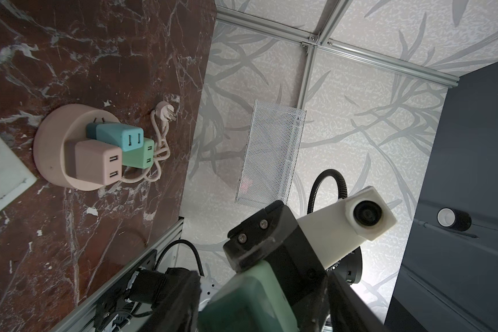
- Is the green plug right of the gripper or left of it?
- left
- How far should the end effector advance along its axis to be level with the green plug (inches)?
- ~7.8 in
